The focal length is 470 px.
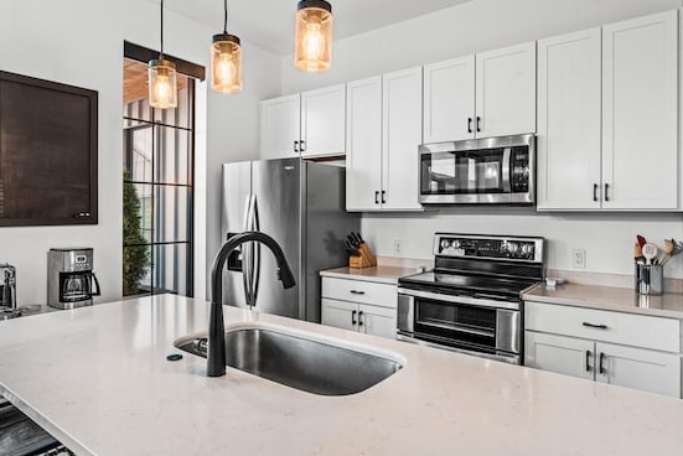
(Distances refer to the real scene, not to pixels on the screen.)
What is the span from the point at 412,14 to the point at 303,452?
343 centimetres

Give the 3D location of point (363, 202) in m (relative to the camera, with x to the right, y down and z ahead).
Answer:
(0.17, -0.19, 3.54)

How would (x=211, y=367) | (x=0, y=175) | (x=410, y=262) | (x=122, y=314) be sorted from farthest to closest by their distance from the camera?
(x=410, y=262) → (x=0, y=175) → (x=122, y=314) → (x=211, y=367)

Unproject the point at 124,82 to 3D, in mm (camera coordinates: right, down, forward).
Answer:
(-1592, -1069, 3399)

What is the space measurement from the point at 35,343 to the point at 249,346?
0.71m

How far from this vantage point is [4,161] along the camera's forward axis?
2.54m

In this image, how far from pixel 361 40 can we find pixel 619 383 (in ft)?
10.1

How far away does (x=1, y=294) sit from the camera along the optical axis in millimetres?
2397

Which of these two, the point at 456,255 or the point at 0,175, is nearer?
the point at 0,175

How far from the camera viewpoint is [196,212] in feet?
12.5

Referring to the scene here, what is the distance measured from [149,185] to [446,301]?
229cm

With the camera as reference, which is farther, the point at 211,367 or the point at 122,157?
the point at 122,157

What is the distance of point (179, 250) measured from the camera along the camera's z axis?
375 centimetres

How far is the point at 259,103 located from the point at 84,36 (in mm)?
1565

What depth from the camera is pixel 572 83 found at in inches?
106

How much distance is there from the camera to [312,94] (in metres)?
3.80

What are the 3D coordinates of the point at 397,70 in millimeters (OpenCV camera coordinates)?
(445, -1266, 3757)

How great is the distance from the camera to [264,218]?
346cm

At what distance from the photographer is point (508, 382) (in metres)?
1.23

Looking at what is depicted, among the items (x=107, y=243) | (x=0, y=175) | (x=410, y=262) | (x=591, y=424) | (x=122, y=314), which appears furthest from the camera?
(x=410, y=262)

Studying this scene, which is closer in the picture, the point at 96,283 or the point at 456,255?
the point at 96,283

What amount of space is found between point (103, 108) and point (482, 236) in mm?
2665

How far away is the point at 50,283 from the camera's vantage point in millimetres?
2732
